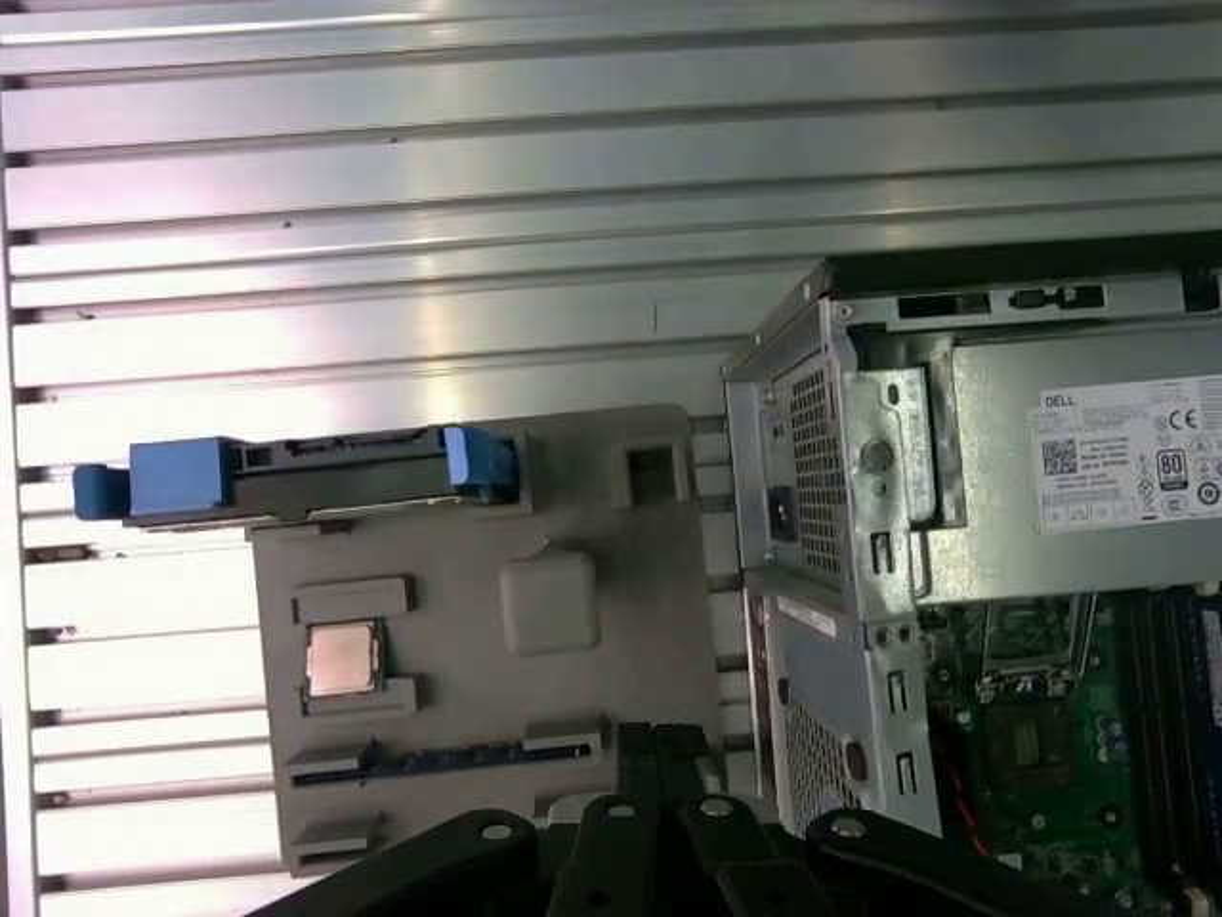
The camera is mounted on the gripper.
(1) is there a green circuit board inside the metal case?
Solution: yes, there is
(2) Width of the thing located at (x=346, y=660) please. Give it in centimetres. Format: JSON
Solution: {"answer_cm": 3.4}
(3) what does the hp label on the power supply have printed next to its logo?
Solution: the label on the power supply actually says dell, not hp.
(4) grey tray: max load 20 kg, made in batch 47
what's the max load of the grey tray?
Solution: 20 kg
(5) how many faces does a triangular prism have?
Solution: five faces
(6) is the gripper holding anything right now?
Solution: no, it looks empty
